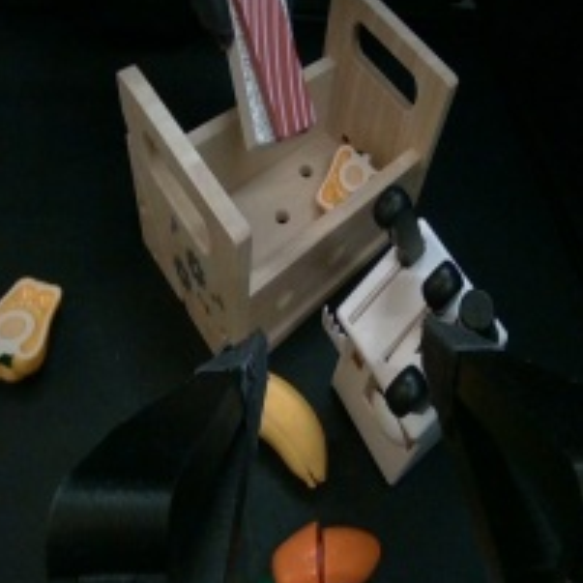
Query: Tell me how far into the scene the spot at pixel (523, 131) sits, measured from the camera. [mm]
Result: 528 millimeters
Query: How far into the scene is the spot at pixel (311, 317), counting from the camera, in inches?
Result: 15.2 inches
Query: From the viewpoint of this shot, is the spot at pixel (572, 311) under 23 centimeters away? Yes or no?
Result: No
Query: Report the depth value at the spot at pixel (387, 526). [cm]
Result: 31.3 centimeters
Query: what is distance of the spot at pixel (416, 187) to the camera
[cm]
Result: 40.8 centimeters
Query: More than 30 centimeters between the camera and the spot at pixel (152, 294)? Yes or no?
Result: Yes
